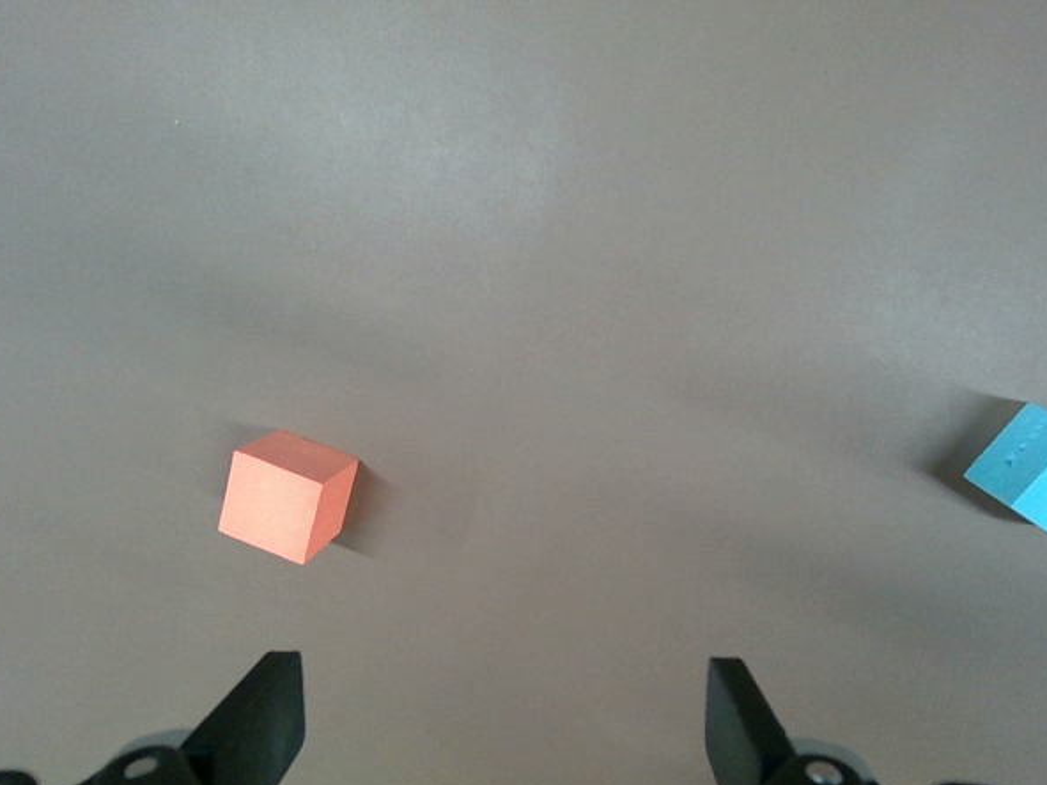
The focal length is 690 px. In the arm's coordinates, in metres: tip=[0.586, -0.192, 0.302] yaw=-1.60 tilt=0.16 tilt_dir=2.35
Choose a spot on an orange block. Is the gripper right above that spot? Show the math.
Orange block: at (289, 482)
Going straight down, the gripper lands at: (586, 430)
Offset right in the picture ~ -0.185 m
Offset up in the picture ~ -0.023 m
Picture right, in the arm's axes = (cos(yaw), sin(yaw)) = (cos(-1.60), sin(-1.60)) = (-0.029, -1.000)
Picture up, in the arm's axes = (-sin(yaw), cos(yaw)) = (1.000, -0.029)
Move = offset right * picture right + offset up * picture up = -0.185 * (-0.029, -1.000) + (-0.023) * (1.000, -0.029) = (-0.018, 0.186) m
New position = tip + move = (0.586, -0.192) + (-0.018, 0.186) = (0.568, -0.006) m
Distance to move = sqrt((-0.018)**2 + 0.186**2) = 0.187 m
Lined up (within 0.02 m)? 0.187 >= 0.02, so no
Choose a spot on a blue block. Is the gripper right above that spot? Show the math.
Blue block: at (1046, 465)
Going straight down, the gripper lands at: (586, 430)
Offset right in the picture ~ 0.260 m
Offset up in the picture ~ -0.006 m
Picture right, in the arm's axes = (cos(yaw), sin(yaw)) = (cos(-1.60), sin(-1.60)) = (-0.029, -1.000)
Picture up, in the arm's axes = (-sin(yaw), cos(yaw)) = (1.000, -0.029)
Move = offset right * picture right + offset up * picture up = 0.260 * (-0.029, -1.000) + (-0.006) * (1.000, -0.029) = (-0.014, -0.260) m
New position = tip + move = (0.586, -0.192) + (-0.014, -0.260) = (0.572, -0.452) m
Distance to move = sqrt((-0.014)**2 + (-0.260)**2) = 0.260 m
Lined up (within 0.02 m)? 0.260 >= 0.02, so no
